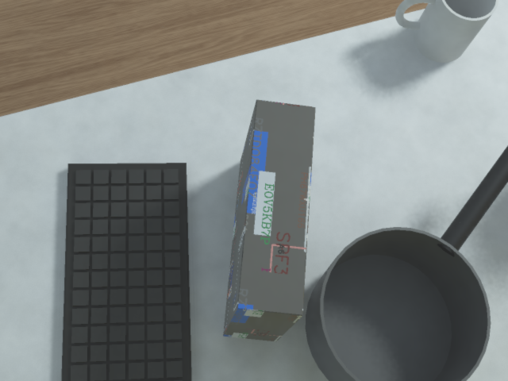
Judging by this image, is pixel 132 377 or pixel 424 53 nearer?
pixel 132 377

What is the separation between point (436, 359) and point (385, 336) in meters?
0.061

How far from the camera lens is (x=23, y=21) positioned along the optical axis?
1.776 metres

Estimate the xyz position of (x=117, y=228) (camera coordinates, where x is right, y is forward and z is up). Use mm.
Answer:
(-147, 798, -40)

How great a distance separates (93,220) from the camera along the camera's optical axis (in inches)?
31.42

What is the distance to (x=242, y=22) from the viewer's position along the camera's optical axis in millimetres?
1844

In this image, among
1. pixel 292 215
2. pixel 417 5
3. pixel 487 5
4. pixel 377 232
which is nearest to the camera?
pixel 292 215

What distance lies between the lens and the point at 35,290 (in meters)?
0.783

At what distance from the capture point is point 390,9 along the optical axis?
6.251 feet

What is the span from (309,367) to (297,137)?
10.03 inches

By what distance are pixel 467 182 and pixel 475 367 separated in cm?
25.0

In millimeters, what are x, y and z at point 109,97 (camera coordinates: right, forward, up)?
(-167, 866, 108)

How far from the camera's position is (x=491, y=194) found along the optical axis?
0.762 metres

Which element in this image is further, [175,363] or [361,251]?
[361,251]

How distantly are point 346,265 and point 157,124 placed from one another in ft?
0.883

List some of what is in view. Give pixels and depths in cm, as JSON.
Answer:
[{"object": "mug", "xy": [446, 26], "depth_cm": 86.5}, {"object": "box", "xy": [271, 223], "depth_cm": 66.6}]

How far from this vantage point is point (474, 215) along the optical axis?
757mm

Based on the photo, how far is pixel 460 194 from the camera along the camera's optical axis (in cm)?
87.5
